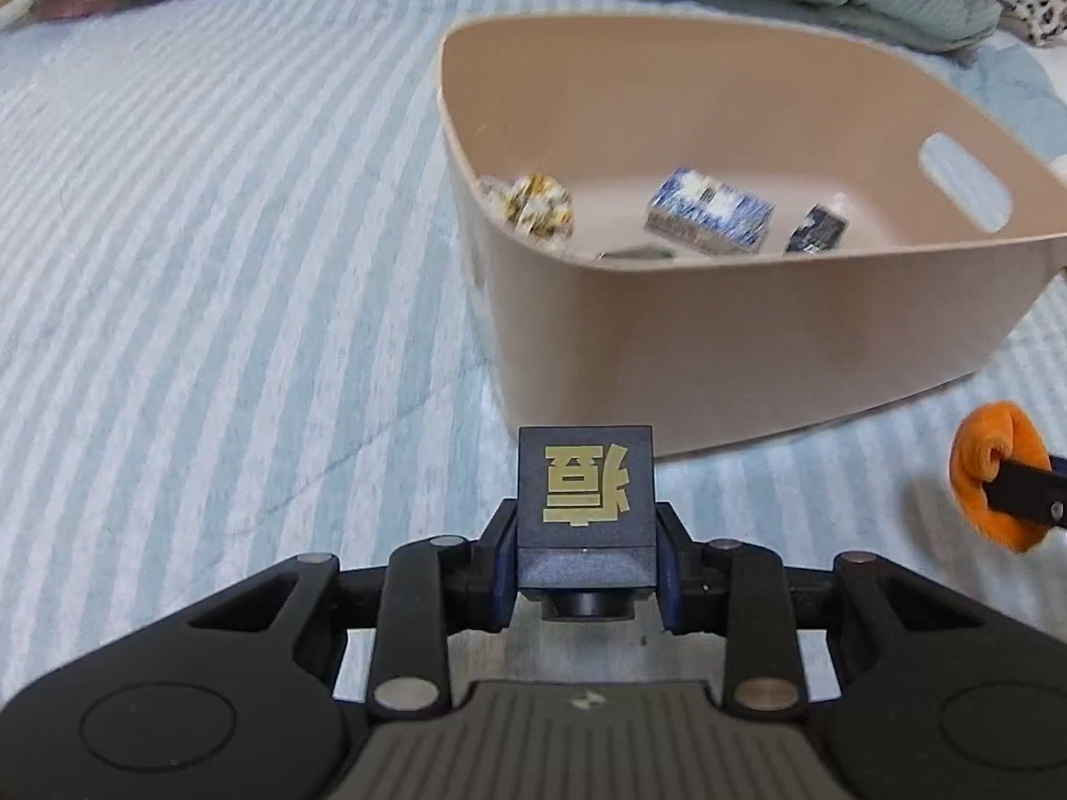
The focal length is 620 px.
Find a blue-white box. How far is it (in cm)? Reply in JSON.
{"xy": [710, 219], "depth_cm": 32.1}
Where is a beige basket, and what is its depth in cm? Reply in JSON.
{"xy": [751, 342], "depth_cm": 18.2}
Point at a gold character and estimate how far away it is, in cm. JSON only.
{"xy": [585, 502], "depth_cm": 13.6}
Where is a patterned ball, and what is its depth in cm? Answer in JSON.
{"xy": [540, 206], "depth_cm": 31.6}
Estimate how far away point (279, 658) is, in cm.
6.2
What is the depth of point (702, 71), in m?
0.31
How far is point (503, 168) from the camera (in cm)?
31.7
